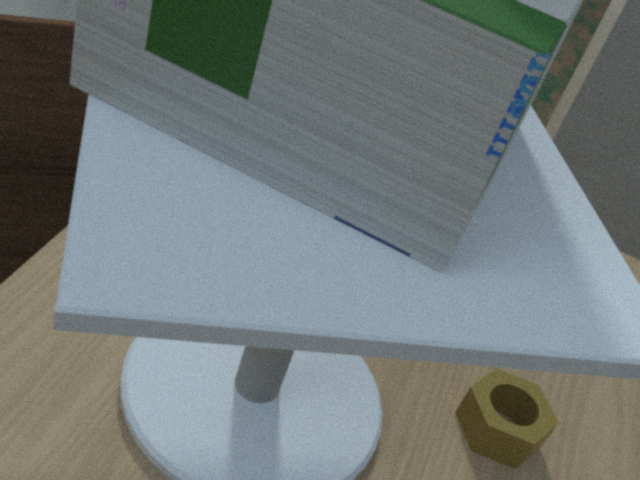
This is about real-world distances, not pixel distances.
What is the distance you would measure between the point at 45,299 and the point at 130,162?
17.7 centimetres

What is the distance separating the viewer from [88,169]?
223mm

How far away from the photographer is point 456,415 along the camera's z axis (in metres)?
0.396

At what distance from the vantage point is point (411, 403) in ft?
1.296

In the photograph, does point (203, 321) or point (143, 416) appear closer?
point (203, 321)

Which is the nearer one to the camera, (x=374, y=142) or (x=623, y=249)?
(x=374, y=142)

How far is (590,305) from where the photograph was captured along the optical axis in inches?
9.35

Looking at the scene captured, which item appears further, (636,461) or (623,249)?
(623,249)

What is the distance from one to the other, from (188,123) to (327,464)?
6.77 inches

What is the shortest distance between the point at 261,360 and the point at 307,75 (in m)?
0.160

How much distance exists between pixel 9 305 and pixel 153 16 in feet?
0.654

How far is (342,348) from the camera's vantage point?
204 millimetres

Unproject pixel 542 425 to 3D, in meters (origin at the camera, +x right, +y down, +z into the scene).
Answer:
(0.103, 0.086, 0.379)

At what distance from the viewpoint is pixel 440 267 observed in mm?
228

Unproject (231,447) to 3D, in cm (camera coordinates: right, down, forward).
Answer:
(-3.7, 8.6, 33.8)

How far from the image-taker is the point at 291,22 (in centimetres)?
20.9

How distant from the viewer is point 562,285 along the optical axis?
0.792ft
